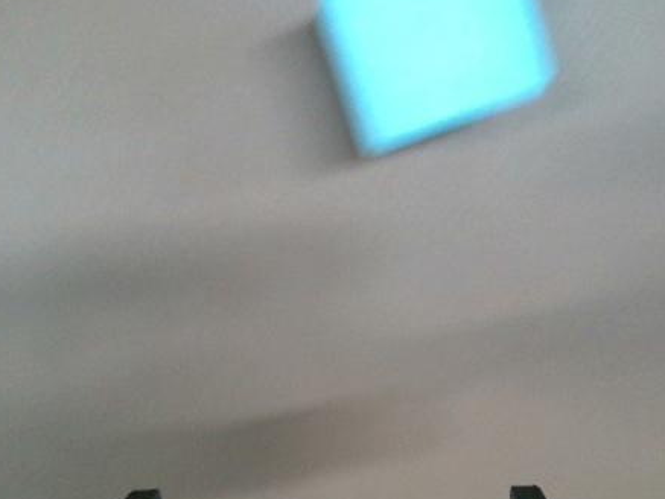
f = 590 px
Where along the depth axis is pixel (286,355), counting from the camera in centimeters? Tell me briefly.
Depth: 27cm.
What distance is pixel (617,245) from the camera at in centimeters? Tell me briefly.
26cm, roughly.
Estimate how far from the lens pixel (274,350) is. Answer in centimeters. Answer in a sentence.
It's 27cm away.
Can you tell how far pixel (355,295) is from the camera in centimeters? Tell me briefly.
26cm.
Would pixel (382,19) be farther from the viewpoint than pixel (335,346)?
No
Let me check the distance from pixel (382,19) to pixel (286,355). Answer in centimeters. Tell me briefly.
Roughly 15cm in a straight line.
From where this photo was taken, how far away is pixel (178,378) in centimeters? Tell me briefly.
Roughly 27cm.
